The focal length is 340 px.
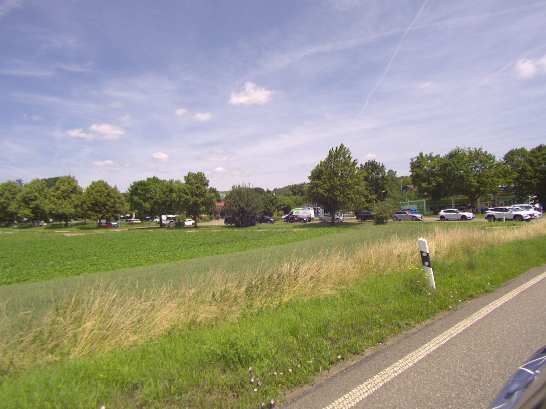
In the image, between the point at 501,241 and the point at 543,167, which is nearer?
the point at 501,241

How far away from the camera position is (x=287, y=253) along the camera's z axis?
19187mm

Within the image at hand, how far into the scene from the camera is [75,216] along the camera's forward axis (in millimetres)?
73607

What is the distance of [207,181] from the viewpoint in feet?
186

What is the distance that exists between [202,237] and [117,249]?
33.1ft

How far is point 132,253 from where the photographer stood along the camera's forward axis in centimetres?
2360

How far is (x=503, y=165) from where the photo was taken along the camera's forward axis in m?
58.1

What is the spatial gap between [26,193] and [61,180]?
11.7 metres

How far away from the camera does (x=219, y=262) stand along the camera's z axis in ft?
54.5

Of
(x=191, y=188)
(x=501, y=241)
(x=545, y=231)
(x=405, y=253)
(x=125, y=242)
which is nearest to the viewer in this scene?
(x=405, y=253)

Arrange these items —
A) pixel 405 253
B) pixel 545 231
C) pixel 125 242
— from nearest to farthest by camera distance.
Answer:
pixel 405 253 < pixel 545 231 < pixel 125 242

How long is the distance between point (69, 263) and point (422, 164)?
209ft

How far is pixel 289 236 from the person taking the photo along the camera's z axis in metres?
33.0

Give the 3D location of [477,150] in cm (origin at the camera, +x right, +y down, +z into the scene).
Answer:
(3705, -950, 6308)

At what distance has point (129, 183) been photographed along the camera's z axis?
6013cm

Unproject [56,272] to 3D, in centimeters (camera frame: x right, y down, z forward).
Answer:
(-1080, 329, 1646)

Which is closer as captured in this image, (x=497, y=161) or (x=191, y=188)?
(x=191, y=188)

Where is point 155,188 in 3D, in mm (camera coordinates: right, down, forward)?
(-20537, -2698, 58223)

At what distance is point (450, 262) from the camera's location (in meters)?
8.26

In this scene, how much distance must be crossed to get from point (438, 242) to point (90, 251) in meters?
24.9

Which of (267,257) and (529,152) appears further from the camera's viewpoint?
(529,152)

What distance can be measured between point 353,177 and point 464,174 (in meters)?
24.3

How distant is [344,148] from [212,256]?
33.7m
